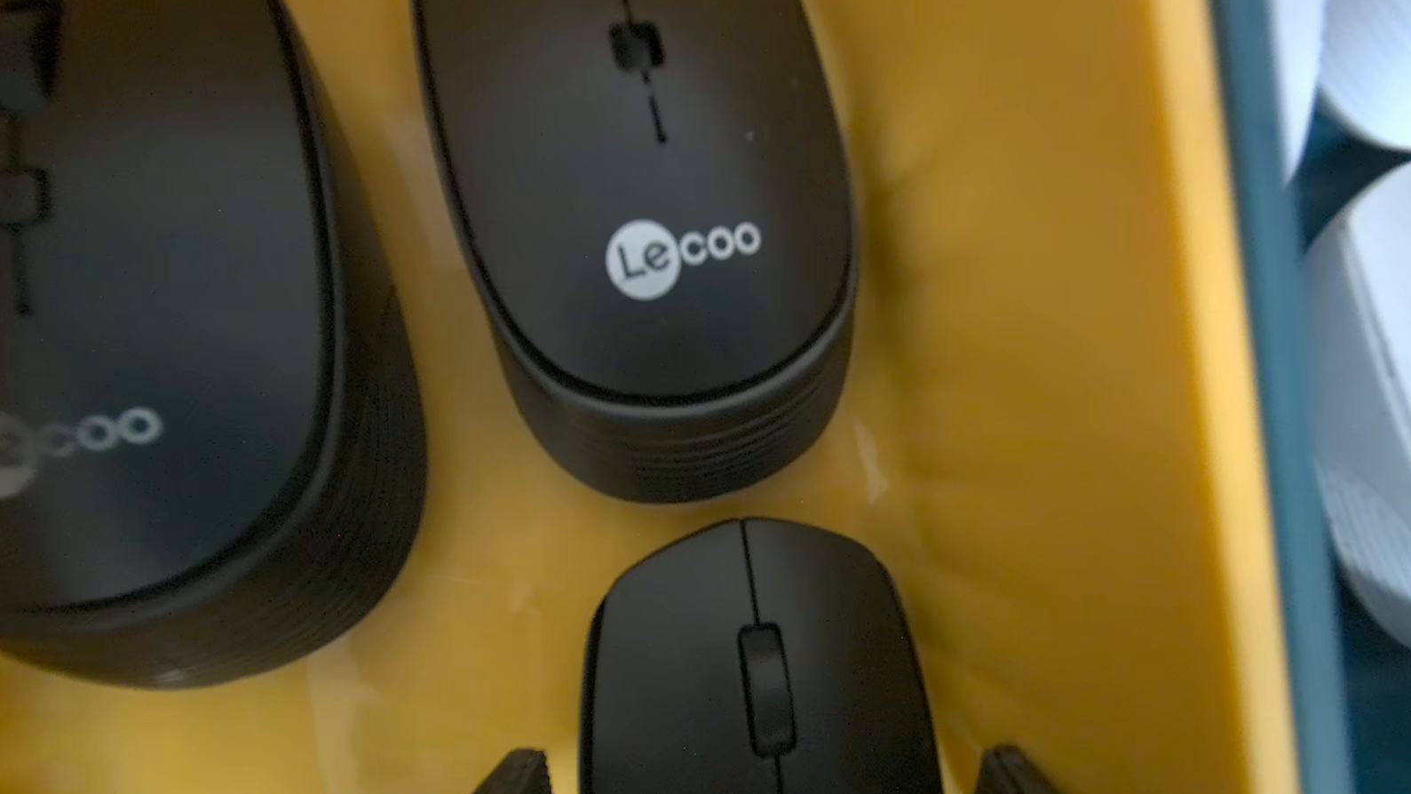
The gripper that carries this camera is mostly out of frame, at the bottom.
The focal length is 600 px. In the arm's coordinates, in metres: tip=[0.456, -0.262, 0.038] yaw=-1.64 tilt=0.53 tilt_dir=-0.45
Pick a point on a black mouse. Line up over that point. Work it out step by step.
Black mouse: pixel (763, 696)
Where the gripper would land: (760, 782)
Error right in the picture ≈ -0.001 m
Error up in the picture ≈ 0.016 m
Picture right, in the arm's axes = (cos(yaw), sin(yaw)) = (cos(-1.64), sin(-1.64)) = (-0.069, -0.998)
Picture up, in the arm's axes = (-sin(yaw), cos(yaw)) = (0.998, -0.069)
Move = error right × picture right + error up × picture up = -0.001 × (-0.069, -0.998) + 0.016 × (0.998, -0.069) = (0.016, 0.000) m
Target = tip + move = (0.456, -0.262) + (0.016, 0.000) = (0.472, -0.262) m
Distance to move = √(0.016² + 0.000²) = 0.016 m
Lined up to begin with (within 0.02 m)? 0.016 < 0.02, so yes
